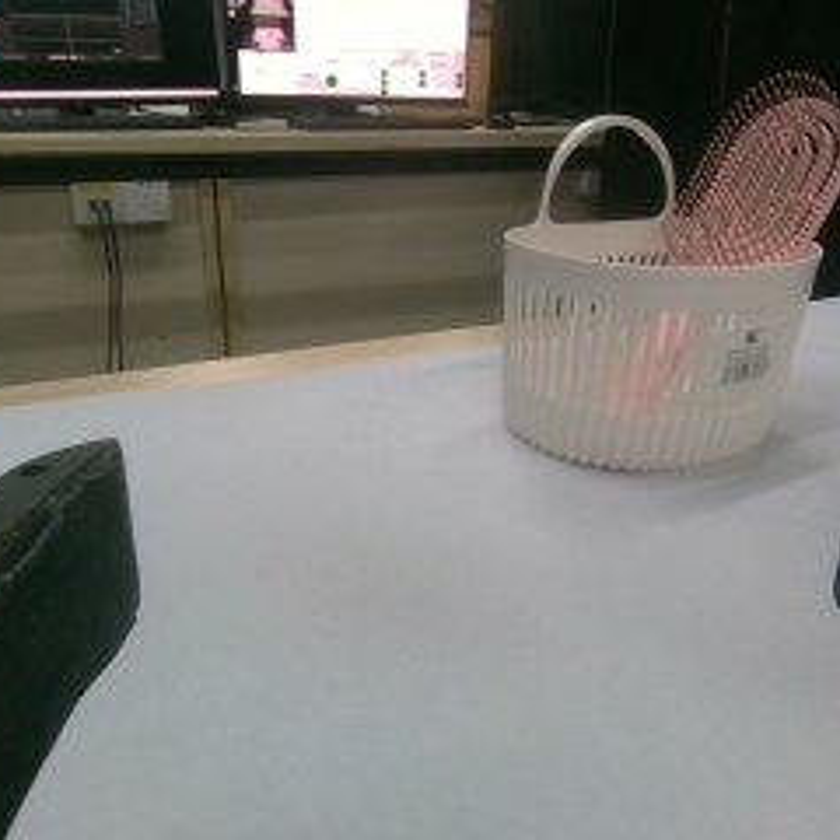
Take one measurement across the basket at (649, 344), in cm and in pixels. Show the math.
Actual size ≈ 13.9 cm
Edge pixels: (505, 262), (792, 342)
Apparent size = sqrt((792 - 505)^2 + (342 - 262)^2) = 298 px
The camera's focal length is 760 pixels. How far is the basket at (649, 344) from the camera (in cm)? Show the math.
Distance = focal length * actual size / apparent size = 760 * 13.9 / 298 = 35.4 cm
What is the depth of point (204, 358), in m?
1.565
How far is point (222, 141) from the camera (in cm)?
141.1
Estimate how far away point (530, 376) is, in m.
0.370
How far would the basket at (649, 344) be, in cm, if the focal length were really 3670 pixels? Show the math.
Distance = focal length * actual size / apparent size = 3670 * 13.9 / 298 = 171.2 cm
